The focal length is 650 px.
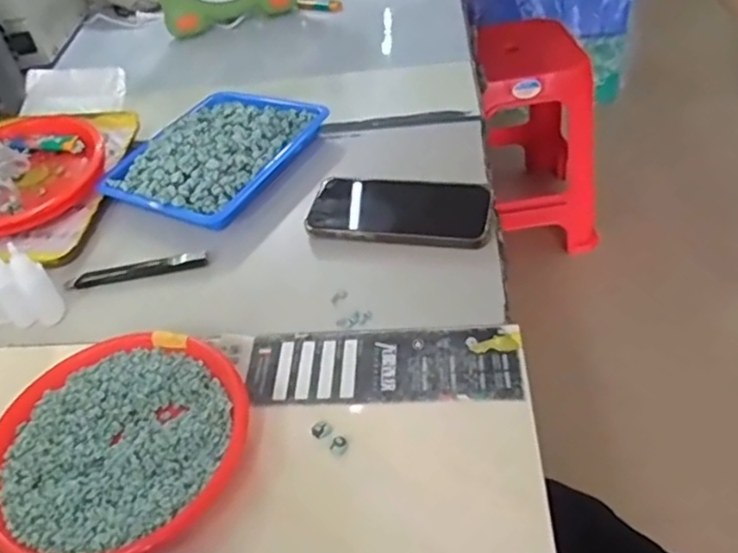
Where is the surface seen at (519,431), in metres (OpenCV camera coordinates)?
(0.099, 0.103, 0.432)

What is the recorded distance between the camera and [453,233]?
0.57 metres

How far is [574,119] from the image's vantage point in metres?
1.55

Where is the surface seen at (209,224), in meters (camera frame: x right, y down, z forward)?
(-0.152, -0.050, 0.617)

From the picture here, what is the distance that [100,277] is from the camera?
59.7 centimetres

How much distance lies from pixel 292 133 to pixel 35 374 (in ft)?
1.18

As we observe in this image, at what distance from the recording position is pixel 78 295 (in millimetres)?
583

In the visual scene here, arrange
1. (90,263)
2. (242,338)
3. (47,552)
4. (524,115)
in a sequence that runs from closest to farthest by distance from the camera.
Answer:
(47,552) → (242,338) → (90,263) → (524,115)

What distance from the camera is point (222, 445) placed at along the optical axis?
0.43 metres

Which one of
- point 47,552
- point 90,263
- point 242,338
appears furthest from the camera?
point 90,263

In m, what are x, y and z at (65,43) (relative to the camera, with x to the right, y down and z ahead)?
(-0.536, -0.411, 1.139)

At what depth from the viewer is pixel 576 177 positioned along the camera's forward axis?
5.421ft

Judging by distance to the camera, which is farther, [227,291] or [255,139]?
[255,139]

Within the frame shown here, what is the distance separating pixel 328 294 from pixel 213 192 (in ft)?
0.56

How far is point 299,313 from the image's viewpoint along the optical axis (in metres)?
0.54

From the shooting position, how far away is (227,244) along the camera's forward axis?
60.8cm

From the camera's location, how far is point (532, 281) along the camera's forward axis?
1800mm

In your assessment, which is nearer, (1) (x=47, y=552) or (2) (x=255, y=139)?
(1) (x=47, y=552)

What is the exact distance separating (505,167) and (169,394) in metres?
1.71

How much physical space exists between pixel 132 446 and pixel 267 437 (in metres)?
0.09

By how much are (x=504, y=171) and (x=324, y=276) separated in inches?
62.24

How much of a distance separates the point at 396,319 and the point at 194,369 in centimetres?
16.1

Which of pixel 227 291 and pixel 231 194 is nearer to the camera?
pixel 227 291
